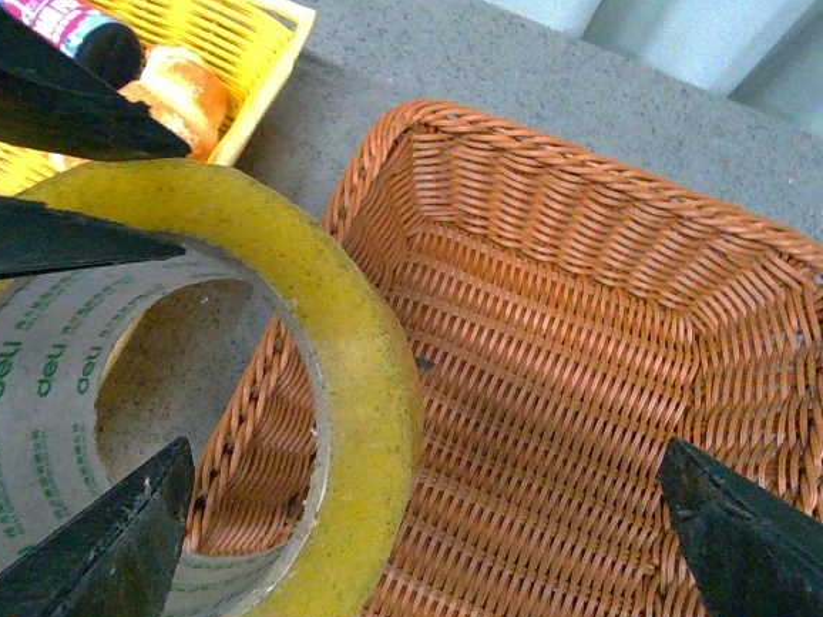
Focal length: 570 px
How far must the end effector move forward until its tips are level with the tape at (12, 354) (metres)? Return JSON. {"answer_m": 0.028}
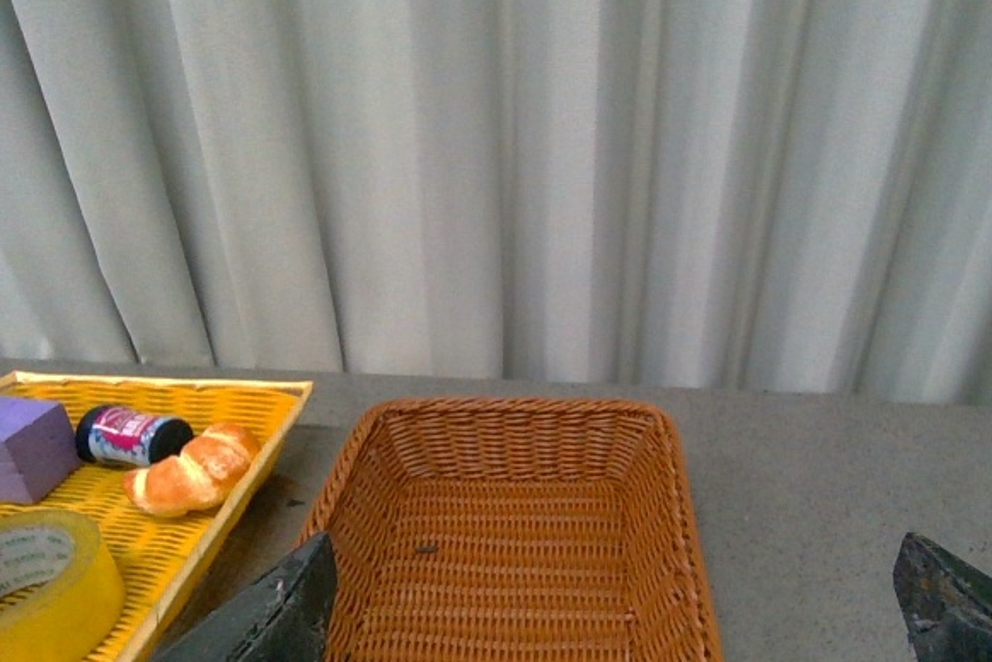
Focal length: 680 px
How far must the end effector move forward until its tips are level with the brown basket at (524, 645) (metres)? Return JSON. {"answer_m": 0.200}
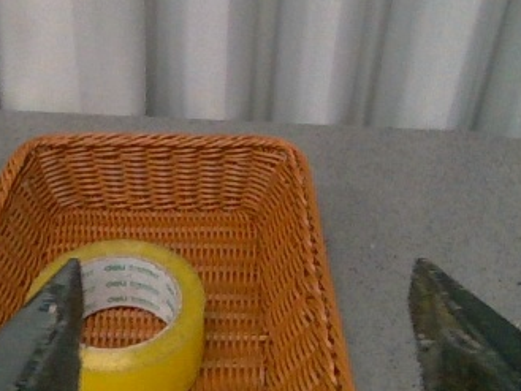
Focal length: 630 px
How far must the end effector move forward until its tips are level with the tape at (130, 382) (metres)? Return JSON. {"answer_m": 0.155}
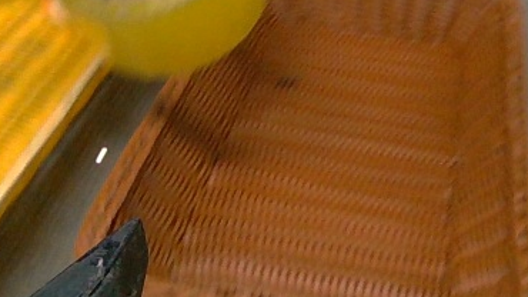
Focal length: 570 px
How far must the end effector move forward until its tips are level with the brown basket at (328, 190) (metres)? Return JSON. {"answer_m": 0.237}
